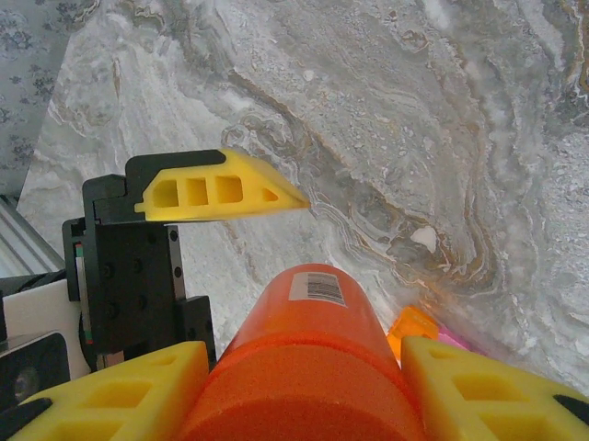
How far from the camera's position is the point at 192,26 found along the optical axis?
0.389 metres

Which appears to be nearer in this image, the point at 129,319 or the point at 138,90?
the point at 129,319

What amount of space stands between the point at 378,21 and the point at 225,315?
31.6 cm

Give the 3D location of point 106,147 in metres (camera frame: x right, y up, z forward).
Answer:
(-0.242, 0.094, 0.456)

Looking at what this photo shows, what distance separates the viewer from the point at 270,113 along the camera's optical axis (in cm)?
35.0

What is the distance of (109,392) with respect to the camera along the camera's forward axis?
0.232 feet

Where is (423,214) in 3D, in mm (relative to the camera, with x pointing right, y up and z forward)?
(104, 5, 291)

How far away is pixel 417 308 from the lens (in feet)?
0.959

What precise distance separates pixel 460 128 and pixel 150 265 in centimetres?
24.3

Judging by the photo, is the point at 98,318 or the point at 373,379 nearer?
the point at 373,379

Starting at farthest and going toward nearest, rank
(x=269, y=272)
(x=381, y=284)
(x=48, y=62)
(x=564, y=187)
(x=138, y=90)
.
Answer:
1. (x=48, y=62)
2. (x=138, y=90)
3. (x=269, y=272)
4. (x=381, y=284)
5. (x=564, y=187)

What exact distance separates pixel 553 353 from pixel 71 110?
0.594m

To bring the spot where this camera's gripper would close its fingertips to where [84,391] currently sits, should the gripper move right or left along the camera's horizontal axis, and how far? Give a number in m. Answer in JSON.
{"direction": "left", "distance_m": 0.040}

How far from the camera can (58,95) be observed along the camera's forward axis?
496 millimetres

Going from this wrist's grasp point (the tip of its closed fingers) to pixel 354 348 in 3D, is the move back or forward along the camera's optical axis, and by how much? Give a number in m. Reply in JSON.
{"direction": "back", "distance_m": 0.018}

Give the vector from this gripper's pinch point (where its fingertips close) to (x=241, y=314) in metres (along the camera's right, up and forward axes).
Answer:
(-0.057, -0.062, 0.279)

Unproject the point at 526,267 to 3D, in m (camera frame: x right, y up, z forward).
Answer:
(0.169, -0.034, 0.261)

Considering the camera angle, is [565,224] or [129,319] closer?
[129,319]

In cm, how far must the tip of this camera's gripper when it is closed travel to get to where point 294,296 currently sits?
1.8

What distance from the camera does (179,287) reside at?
0.616 ft

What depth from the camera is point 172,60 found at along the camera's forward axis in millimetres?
403

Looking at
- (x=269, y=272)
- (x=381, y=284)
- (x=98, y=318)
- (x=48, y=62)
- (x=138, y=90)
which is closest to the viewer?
(x=98, y=318)

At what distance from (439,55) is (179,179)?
0.243m

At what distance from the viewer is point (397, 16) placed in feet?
0.968

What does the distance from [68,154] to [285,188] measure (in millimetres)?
474

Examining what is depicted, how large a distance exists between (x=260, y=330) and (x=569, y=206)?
0.855ft

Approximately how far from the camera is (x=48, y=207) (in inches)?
20.27
